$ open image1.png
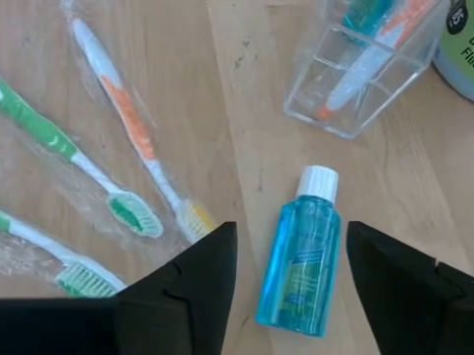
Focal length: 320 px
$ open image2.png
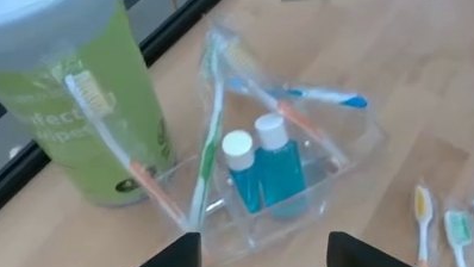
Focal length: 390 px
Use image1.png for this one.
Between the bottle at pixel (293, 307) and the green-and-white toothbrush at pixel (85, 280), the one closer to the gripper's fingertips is the bottle.
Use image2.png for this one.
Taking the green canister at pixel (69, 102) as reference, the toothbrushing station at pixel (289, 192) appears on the right side in the photo.
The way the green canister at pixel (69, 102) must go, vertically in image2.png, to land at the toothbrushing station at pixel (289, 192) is down.
